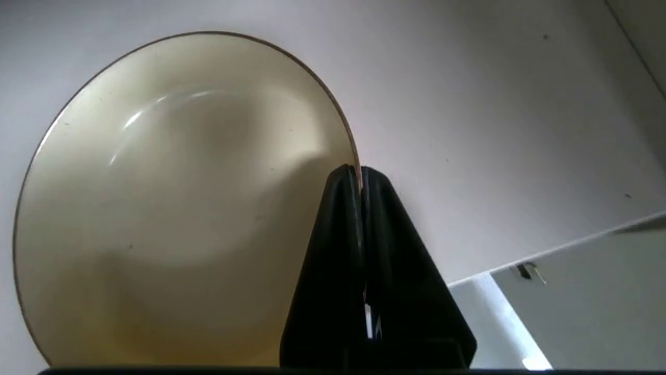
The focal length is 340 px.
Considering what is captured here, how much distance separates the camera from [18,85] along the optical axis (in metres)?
0.196

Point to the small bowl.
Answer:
(178, 198)

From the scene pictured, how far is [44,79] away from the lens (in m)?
0.197

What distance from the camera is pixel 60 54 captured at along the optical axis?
0.197 meters
